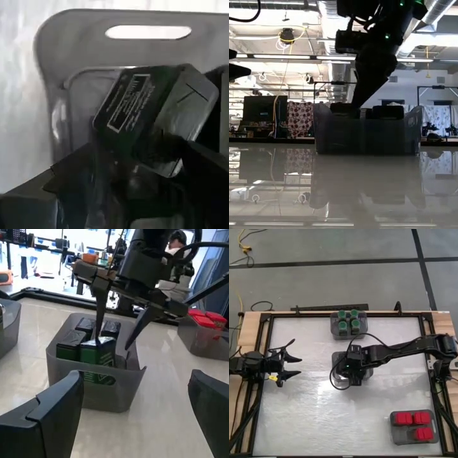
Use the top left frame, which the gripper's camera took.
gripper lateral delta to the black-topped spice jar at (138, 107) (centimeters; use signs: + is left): 0.2
